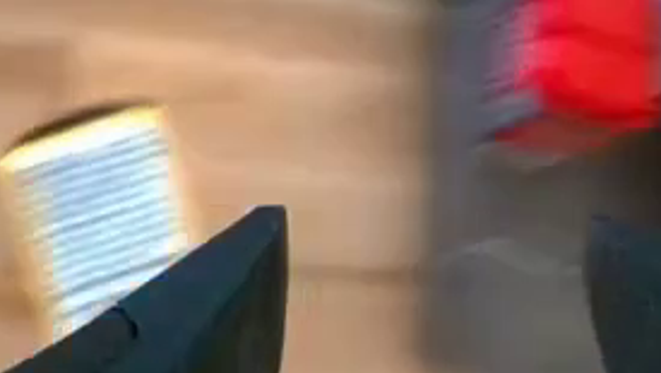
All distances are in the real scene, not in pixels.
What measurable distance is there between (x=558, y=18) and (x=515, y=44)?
25mm

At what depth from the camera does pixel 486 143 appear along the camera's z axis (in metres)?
0.29

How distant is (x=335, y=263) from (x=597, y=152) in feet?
0.43

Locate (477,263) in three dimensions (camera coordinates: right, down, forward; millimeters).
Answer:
(59, 30, 313)

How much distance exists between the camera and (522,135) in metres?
0.28

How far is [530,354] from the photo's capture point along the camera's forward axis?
31.1cm

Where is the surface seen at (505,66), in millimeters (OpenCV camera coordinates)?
(63, -43, 272)

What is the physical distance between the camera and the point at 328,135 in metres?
0.30

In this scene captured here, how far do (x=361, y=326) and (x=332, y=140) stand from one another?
69mm

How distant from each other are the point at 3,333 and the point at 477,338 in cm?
16.8

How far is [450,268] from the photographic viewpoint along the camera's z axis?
30.8cm

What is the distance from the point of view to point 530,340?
1.026 feet

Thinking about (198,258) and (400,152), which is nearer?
(198,258)

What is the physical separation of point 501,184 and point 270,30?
11.4 cm

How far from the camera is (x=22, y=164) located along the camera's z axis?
19.8cm

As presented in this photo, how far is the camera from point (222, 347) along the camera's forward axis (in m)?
0.08

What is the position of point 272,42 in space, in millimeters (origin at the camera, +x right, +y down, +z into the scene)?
(-22, -56, 299)

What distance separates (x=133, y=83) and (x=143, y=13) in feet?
0.09

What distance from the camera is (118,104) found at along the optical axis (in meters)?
0.28
